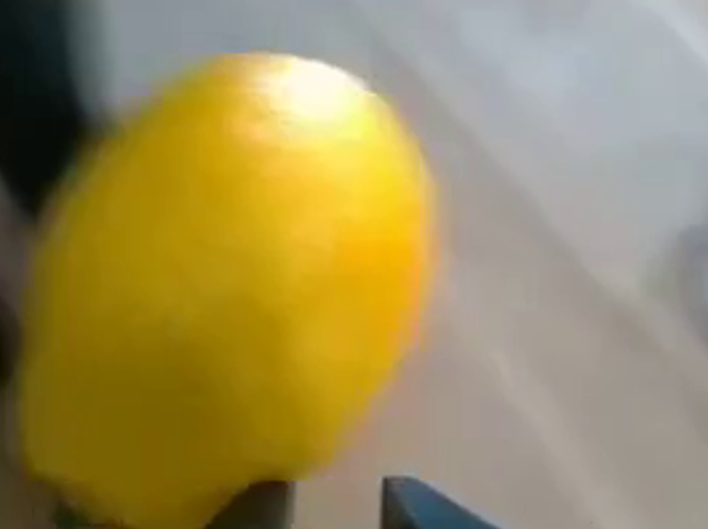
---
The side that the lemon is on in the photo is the left.
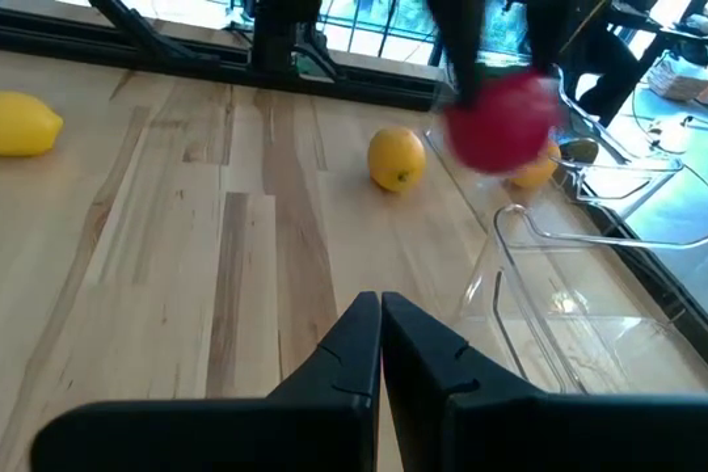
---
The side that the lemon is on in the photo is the left.
